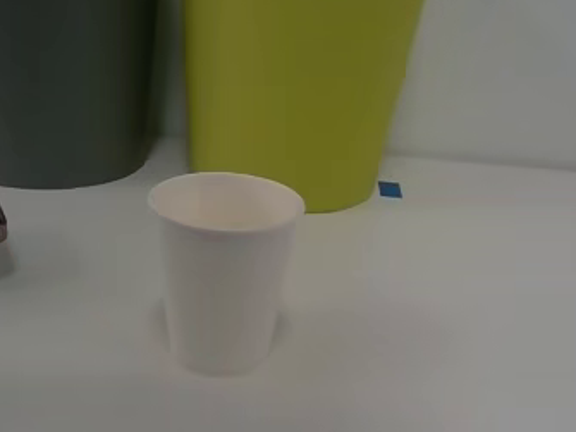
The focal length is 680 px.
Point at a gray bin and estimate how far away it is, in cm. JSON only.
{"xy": [35, 6], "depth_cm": 45.3}
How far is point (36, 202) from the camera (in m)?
0.505
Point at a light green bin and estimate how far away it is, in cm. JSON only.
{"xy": [301, 24], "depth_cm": 44.5}
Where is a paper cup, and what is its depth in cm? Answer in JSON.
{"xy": [226, 267], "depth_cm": 29.0}
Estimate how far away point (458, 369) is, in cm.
35.4
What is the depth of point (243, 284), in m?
0.297
